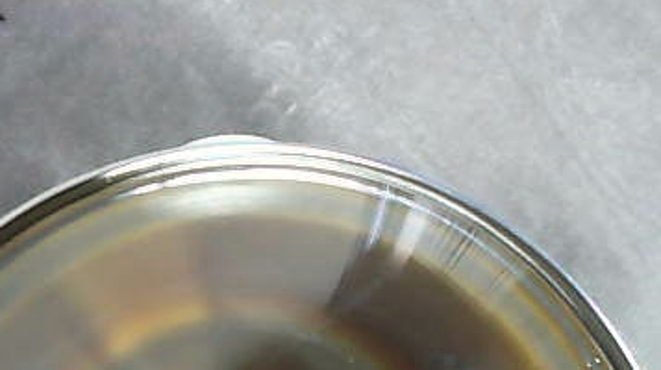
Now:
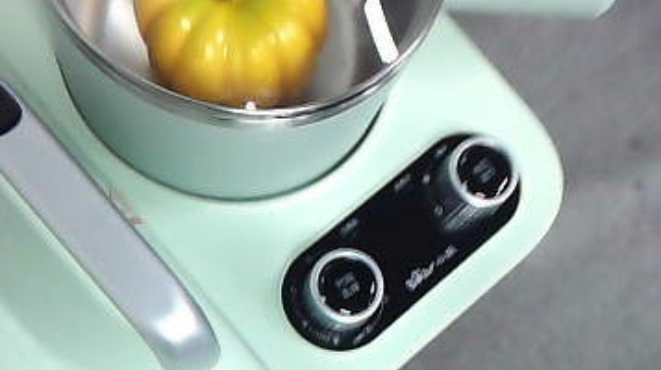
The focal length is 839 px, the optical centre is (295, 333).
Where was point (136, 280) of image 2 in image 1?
out of view
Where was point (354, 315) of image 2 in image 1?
out of view
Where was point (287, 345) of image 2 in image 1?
out of view
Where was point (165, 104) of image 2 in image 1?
out of view
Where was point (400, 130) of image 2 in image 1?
out of view
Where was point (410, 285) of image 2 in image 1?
out of view
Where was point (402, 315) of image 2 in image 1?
out of view
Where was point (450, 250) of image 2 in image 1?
out of view
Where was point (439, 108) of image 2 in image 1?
out of view
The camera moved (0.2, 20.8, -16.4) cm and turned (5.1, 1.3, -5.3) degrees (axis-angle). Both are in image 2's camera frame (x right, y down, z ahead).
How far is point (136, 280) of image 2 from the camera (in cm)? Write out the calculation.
In image 1: out of view, so can't triangulate
Estimated depth: about 29.7 cm
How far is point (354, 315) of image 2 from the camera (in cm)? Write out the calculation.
In image 1: out of view, so can't triangulate
Estimated depth: about 35.8 cm
